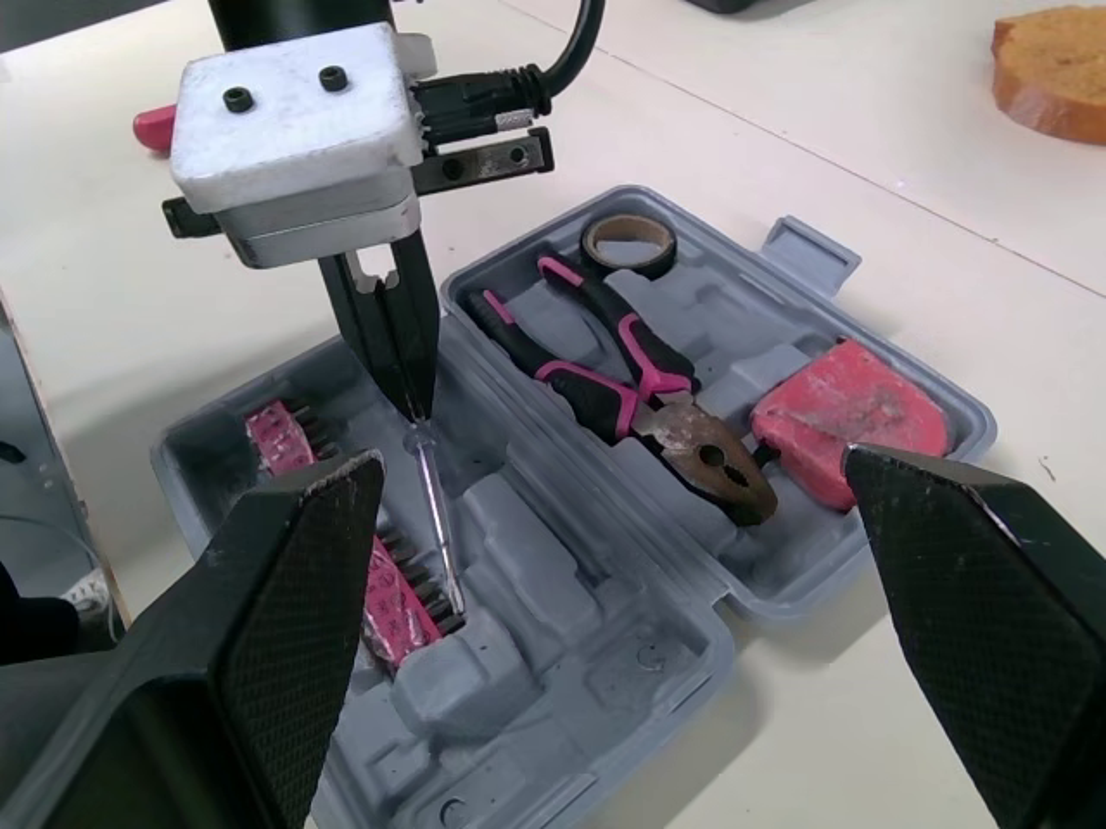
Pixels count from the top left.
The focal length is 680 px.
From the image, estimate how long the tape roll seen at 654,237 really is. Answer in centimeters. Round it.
Somewhere around 4 centimeters.

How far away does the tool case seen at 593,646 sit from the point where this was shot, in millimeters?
The tool case seen at 593,646 sits about 205 millimeters away.

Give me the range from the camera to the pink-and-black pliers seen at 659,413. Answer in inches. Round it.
Somewhere near 10 inches.

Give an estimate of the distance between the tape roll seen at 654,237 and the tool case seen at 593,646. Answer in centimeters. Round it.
approx 20 centimeters

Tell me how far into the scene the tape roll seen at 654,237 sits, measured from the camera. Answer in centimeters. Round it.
32 centimeters, roughly.

